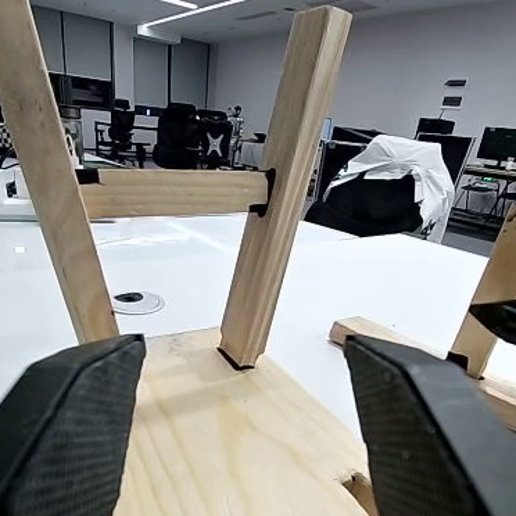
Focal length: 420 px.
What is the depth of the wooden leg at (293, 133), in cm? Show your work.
True size ~ 21.7 cm
Edges: (236, 364), (326, 6)
Apparent size = sqrt((326 - 236)**2 + (364 - 6)**2) = 369 px
Distance = focal length * true size / apparent size = 420 * 21.7 / 369 = 24.7 cm
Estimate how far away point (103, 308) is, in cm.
22.0
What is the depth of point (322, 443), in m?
0.221
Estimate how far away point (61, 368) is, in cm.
7.2
